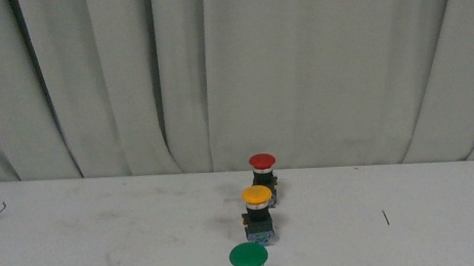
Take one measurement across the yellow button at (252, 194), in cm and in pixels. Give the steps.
Actual size ≈ 3.7 cm
Opposite edges: (242, 194), (271, 194)
Size in the image = 271 - 242 = 29 px
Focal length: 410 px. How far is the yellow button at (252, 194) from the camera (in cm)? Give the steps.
Depth = focal length × actual size / size in the image = 410 × 3.7 / 29 = 52.3 cm
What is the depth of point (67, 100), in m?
0.609
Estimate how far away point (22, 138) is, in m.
0.648
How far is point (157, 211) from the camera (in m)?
0.612
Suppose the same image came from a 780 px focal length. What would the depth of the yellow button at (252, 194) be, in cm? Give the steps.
Depth = focal length × actual size / size in the image = 780 × 3.7 / 29 = 99.5 cm
